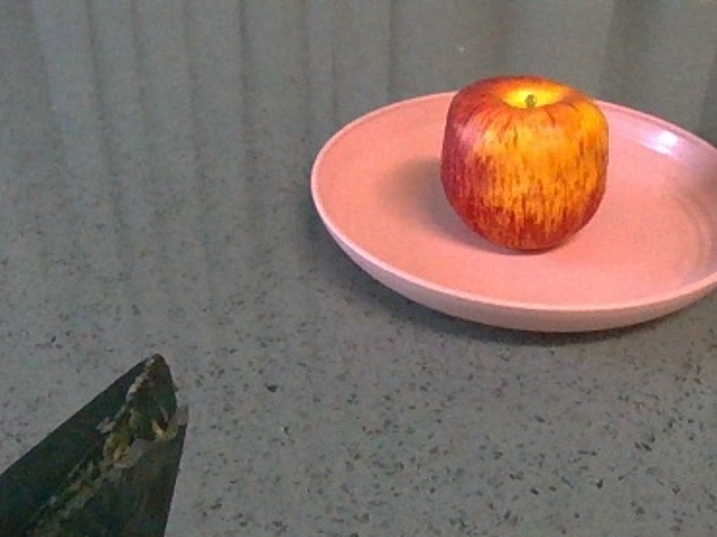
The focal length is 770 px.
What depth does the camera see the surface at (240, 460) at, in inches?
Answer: Roughly 9.7 inches from the viewpoint.
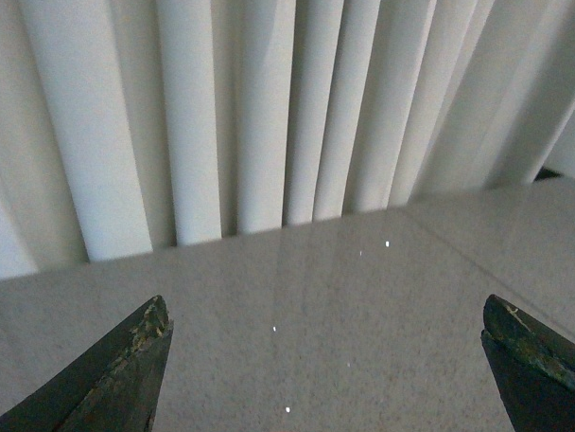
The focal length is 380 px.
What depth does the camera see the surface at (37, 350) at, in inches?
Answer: Roughly 16.1 inches from the viewpoint.
